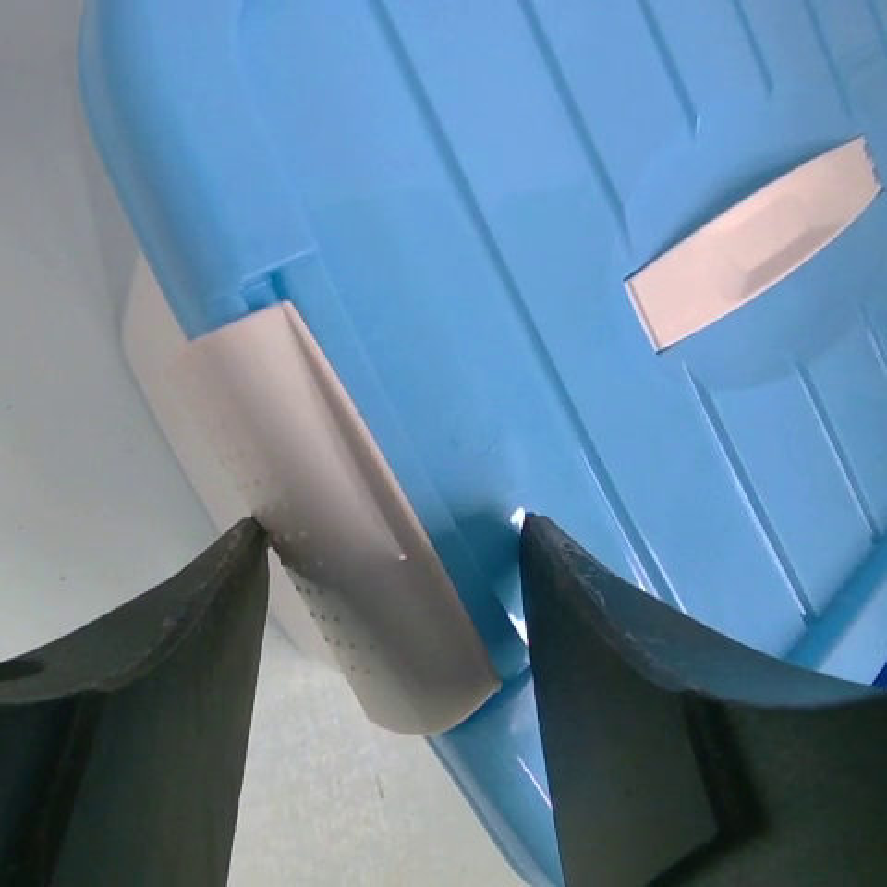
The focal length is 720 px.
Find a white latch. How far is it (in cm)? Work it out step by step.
Position in the image: (346, 557)
Edges: (209, 333), (439, 734)
Apparent size = sqrt((439 - 209)^2 + (734 - 333)^2) = 462 px
Physical size: about 8.3 cm
Depth = focal length * physical size / apparent size = 720 * 8.3 / 462 = 12.9 cm
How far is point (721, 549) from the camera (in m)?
0.178
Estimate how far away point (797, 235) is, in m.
0.208
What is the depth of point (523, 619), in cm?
14.2
